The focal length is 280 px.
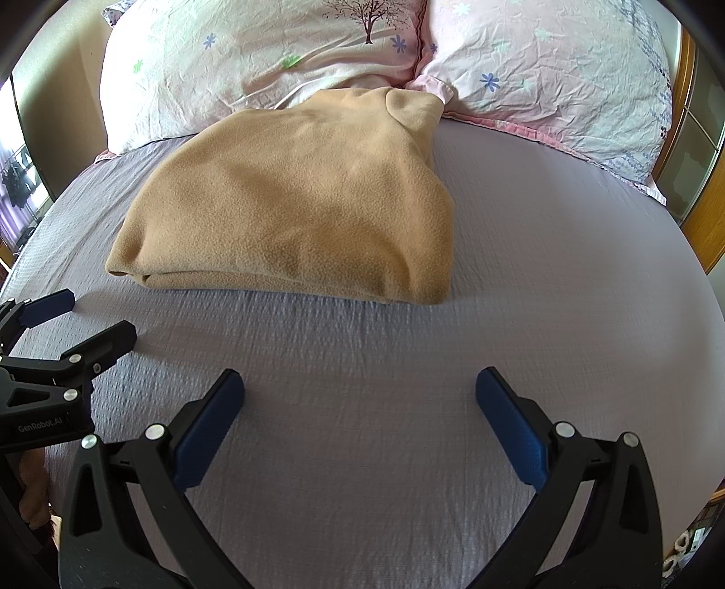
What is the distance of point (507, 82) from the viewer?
22.2 cm

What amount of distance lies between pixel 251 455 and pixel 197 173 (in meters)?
0.15

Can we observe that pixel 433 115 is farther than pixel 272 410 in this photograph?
Yes

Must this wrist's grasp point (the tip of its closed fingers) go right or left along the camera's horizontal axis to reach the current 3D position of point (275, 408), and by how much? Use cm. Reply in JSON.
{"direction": "left", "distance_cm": 3.8}

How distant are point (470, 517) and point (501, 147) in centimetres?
33.9

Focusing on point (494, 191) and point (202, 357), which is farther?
point (494, 191)

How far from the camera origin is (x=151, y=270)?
124 mm

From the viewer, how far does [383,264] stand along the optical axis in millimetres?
107

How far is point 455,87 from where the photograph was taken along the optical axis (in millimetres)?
255

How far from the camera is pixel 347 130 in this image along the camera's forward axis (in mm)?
161

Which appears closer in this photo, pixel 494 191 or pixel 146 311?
pixel 146 311

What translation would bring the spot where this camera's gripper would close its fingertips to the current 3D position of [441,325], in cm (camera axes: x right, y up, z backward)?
(3.6, 2.3, -0.1)

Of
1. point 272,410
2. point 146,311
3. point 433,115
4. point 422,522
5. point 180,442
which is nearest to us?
point 180,442

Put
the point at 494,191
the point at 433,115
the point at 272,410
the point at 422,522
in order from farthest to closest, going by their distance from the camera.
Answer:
the point at 494,191, the point at 433,115, the point at 272,410, the point at 422,522

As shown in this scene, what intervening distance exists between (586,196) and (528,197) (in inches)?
4.09

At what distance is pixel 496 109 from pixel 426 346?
327mm

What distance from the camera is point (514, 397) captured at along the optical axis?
0.272ft

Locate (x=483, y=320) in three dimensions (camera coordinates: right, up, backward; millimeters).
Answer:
(60, -12, -131)

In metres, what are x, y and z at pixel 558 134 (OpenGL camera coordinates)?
(0.271, 0.226, -0.267)

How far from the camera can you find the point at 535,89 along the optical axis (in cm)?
21.4

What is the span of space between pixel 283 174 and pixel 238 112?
142mm

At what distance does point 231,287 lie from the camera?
13.5 centimetres

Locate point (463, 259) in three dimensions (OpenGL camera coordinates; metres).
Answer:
(0.058, 0.022, -0.155)

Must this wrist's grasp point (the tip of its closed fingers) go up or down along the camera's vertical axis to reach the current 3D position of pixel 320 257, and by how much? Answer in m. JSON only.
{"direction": "up", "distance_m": 0.052}

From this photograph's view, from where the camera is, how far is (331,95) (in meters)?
0.23

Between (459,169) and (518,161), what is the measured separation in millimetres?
91

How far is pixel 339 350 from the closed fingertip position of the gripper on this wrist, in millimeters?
19
